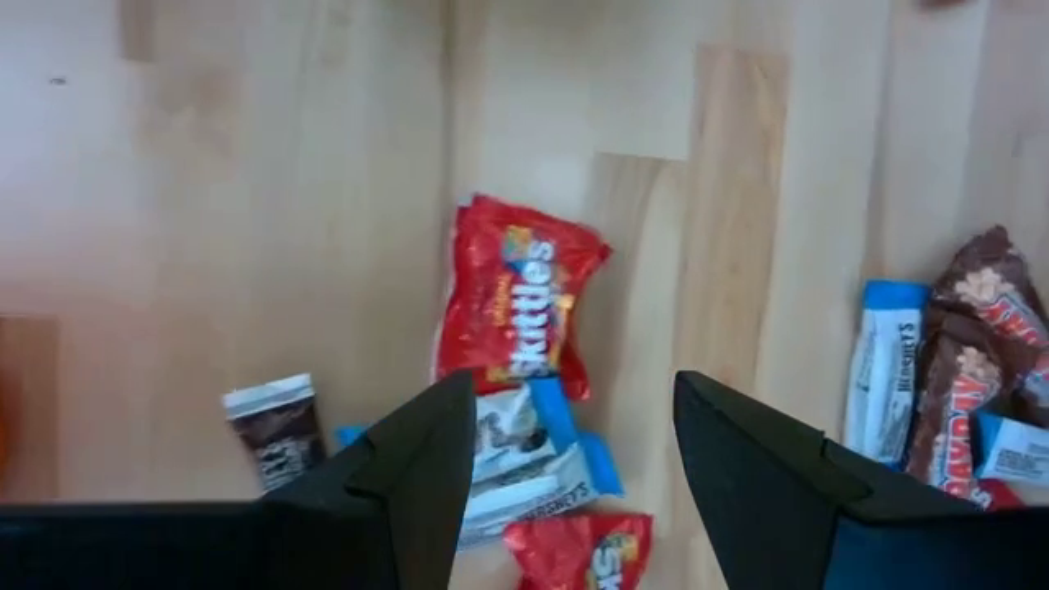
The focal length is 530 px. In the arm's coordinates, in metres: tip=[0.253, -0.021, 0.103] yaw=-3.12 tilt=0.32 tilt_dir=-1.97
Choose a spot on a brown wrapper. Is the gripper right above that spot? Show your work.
Brown wrapper: pixel (989, 376)
Going straight down, the gripper lands at: (524, 335)
Offset right in the picture ≈ 0.209 m
Offset up in the picture ≈ -0.023 m
Picture right, in the arm's axes = (cos(yaw), sin(yaw)) = (cos(-3.12), sin(-3.12)) = (-1.000, -0.022)
Picture up, in the arm's axes = (-sin(yaw), cos(yaw)) = (0.022, -1.000)
Move = offset right × picture right + offset up × picture up = 0.209 × (-1.000, -0.022) + (-0.023) × (0.022, -1.000) = (-0.210, 0.018) m
Goal = tip + move = (0.253, -0.021) + (-0.210, 0.018) = (0.043, -0.003) m
Length of the move = √((-0.210)² + 0.018²) = 0.211 m
Lined up (within 0.02 m)? 0.211 ≥ 0.02, so no
